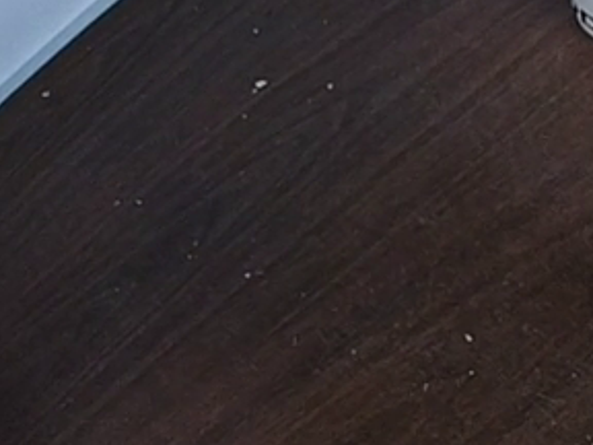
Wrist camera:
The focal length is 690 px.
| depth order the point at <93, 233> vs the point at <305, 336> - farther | The point at <93, 233> |
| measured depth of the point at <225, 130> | 19.9 in |
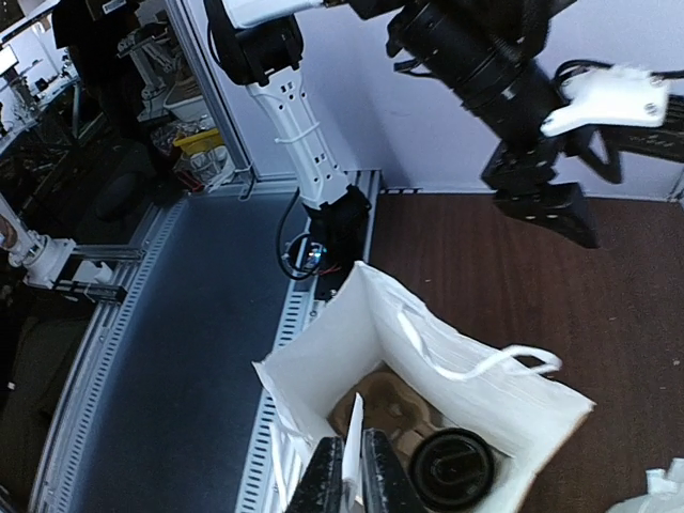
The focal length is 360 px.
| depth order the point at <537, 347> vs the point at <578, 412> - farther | The point at <537, 347> |
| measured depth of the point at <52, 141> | 99.8 in |
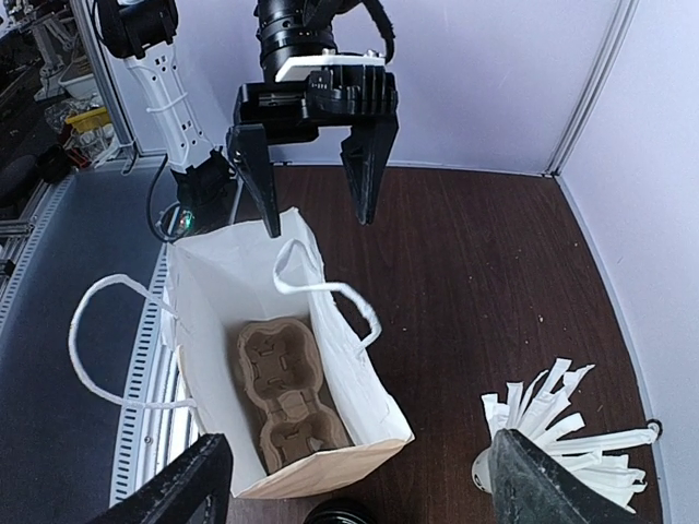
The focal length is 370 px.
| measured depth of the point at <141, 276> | 22.3 in |
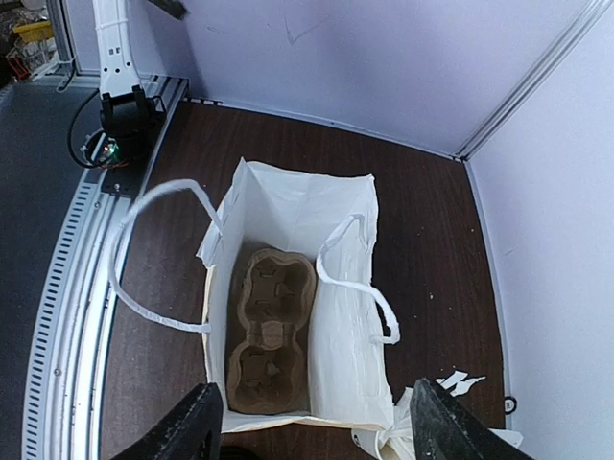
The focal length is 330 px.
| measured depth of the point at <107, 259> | 17.0 in |
